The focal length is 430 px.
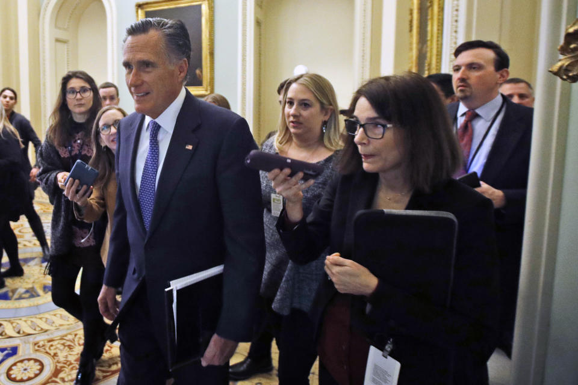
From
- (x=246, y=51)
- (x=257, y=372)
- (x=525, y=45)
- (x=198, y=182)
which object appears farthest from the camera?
(x=246, y=51)

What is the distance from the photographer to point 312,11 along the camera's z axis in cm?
795

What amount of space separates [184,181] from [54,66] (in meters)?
10.4

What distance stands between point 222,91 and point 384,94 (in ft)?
22.1

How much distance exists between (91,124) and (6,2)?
940cm

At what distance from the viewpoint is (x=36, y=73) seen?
32.4 ft

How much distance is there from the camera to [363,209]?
4.50ft

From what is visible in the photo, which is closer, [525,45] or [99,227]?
[99,227]

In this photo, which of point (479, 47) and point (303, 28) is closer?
point (479, 47)

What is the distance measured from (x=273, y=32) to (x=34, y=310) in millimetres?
6376

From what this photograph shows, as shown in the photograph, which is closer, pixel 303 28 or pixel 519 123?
pixel 519 123

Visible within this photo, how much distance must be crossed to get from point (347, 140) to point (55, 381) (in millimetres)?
2315

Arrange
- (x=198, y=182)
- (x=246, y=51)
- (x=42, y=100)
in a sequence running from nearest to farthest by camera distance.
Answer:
(x=198, y=182)
(x=246, y=51)
(x=42, y=100)

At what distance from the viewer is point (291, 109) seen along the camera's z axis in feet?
7.72

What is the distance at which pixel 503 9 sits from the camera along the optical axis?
3.92 metres

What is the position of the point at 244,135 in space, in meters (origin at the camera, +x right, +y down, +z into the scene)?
(-0.16, -0.20, 1.50)

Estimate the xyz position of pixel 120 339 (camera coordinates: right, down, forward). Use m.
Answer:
(-0.65, 0.57, 1.66)

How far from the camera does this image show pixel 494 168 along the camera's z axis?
2.16 m

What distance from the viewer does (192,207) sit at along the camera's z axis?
1.45 metres

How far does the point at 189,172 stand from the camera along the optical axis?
144 centimetres

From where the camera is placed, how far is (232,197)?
1.45m

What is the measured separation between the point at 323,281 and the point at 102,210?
142cm

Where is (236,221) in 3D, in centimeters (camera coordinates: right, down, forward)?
(-18, 10, 146)
